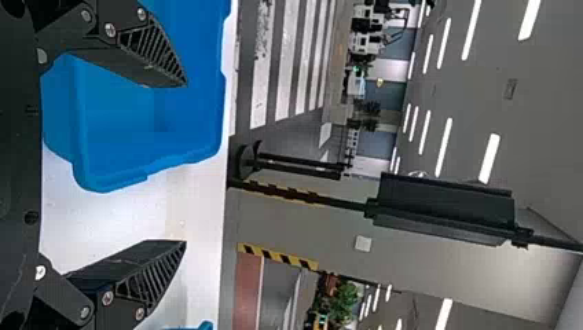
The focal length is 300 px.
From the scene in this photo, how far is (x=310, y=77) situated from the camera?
16.064 feet

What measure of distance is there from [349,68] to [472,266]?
7733 millimetres

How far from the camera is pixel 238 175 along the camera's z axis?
104.72 inches

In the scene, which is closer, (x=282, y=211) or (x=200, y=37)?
(x=200, y=37)

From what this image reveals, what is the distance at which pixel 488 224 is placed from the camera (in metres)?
1.592

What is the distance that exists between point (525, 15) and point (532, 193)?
228.5 cm

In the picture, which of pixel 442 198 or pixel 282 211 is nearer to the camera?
pixel 442 198

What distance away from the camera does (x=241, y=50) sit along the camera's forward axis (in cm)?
232.5

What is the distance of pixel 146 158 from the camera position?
1.078ft

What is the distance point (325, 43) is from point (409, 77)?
6.411m

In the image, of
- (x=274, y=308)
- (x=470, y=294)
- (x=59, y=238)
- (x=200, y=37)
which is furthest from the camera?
(x=274, y=308)

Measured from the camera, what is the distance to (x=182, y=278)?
55.5 centimetres

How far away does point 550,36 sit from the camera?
121.39 inches

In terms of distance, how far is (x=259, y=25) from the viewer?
2575 mm

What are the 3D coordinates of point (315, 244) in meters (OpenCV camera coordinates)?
(0.214, 0.727, 2.694)

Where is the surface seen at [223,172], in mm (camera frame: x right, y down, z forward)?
(-150, 19, 652)

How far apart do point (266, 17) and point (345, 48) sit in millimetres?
5016
